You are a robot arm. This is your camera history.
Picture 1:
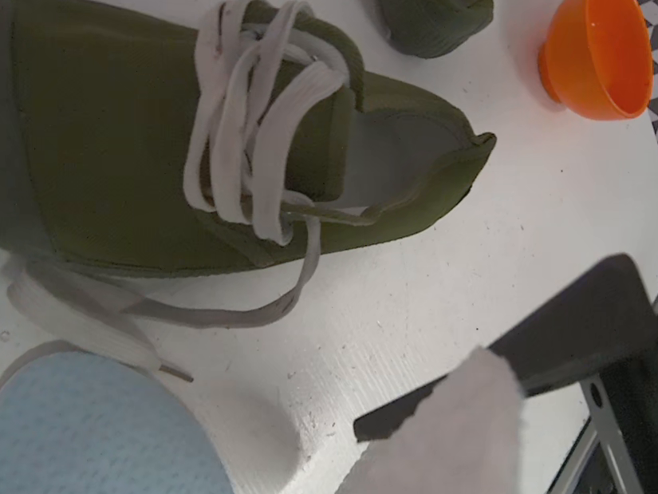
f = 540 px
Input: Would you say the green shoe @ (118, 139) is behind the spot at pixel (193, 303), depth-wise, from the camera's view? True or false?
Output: False
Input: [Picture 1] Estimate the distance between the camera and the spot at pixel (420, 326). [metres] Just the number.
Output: 0.336
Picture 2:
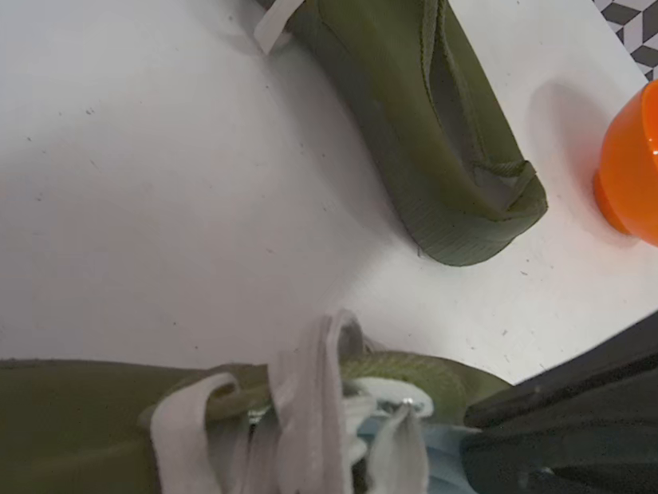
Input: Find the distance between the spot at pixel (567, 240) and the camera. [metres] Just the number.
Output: 0.355
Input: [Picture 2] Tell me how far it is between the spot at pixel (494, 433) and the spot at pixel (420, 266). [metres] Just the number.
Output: 0.155
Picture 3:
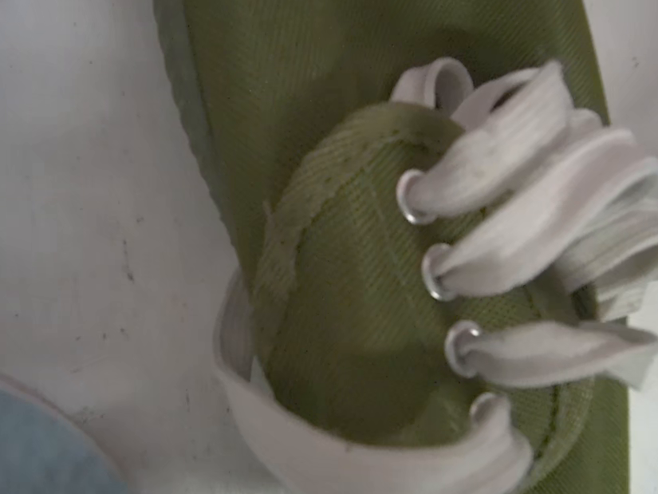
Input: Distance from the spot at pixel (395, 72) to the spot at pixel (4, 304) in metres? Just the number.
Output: 0.093
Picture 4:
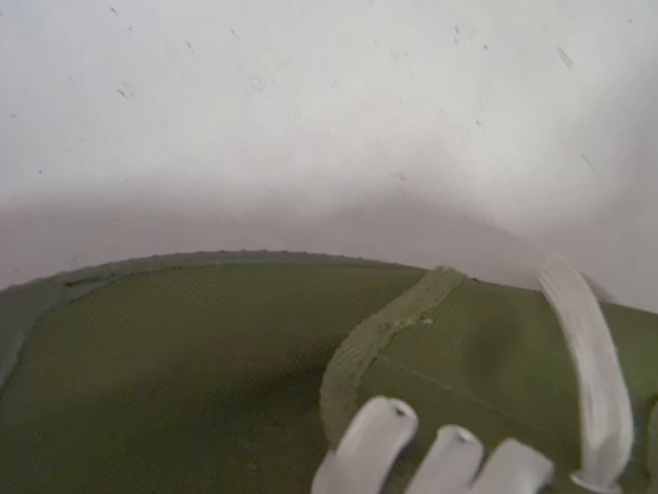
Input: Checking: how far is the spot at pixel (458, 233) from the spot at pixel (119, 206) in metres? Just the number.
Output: 0.114
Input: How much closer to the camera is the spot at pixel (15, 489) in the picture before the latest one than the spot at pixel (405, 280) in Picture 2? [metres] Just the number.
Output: 0.162
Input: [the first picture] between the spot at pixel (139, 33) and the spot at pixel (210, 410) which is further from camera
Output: spot at pixel (210, 410)
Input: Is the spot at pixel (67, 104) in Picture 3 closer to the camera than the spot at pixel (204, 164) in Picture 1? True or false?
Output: True
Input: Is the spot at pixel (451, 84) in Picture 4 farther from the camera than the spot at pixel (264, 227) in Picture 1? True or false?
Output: True
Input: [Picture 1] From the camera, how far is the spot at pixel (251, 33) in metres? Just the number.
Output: 0.179
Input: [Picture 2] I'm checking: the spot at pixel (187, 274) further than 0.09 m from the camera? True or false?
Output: True
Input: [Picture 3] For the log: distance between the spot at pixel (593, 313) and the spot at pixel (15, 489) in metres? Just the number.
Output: 0.123
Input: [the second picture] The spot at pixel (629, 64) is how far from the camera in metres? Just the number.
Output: 0.505
